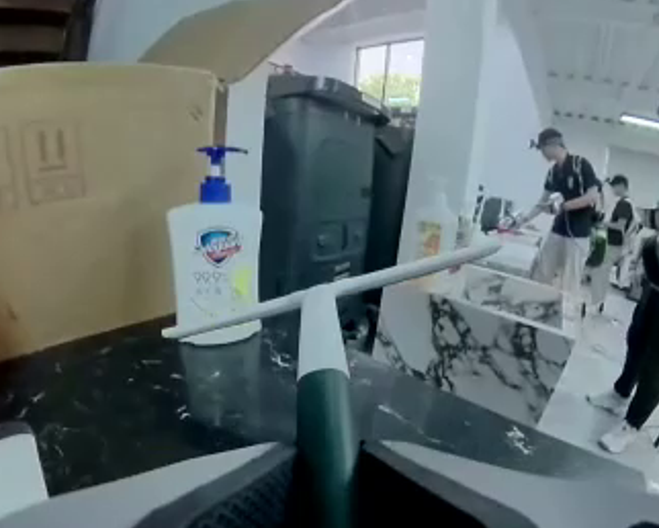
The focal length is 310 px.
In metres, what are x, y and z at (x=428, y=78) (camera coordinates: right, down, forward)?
(0.392, -0.741, 1.116)

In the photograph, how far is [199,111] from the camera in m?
0.288

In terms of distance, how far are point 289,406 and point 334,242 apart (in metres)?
0.841

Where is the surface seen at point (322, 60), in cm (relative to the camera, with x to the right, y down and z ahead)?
(-12.2, -379.6, 524.7)

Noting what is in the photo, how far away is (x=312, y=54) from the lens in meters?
5.232

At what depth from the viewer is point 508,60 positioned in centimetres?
444.7

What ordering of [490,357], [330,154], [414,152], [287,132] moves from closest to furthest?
[490,357]
[287,132]
[330,154]
[414,152]

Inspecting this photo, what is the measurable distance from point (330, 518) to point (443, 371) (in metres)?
0.708

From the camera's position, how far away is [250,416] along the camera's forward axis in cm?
21.0

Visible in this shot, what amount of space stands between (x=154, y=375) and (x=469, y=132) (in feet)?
3.981

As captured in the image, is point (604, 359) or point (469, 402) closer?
point (469, 402)

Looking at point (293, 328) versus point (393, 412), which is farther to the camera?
point (293, 328)

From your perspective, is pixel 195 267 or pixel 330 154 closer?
pixel 195 267

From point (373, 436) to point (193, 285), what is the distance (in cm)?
20.8

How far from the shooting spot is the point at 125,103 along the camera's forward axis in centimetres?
23.3

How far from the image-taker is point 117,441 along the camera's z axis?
16.6 centimetres

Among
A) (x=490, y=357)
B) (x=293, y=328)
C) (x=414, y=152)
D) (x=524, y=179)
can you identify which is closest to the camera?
(x=293, y=328)

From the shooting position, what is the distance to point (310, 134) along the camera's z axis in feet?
2.884

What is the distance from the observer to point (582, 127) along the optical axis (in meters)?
4.314

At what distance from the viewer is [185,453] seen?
6.61 inches

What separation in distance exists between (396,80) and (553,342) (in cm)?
541.3

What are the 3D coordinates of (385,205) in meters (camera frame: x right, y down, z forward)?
(0.262, -0.274, 1.424)

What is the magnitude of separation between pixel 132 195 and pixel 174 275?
9.1 centimetres
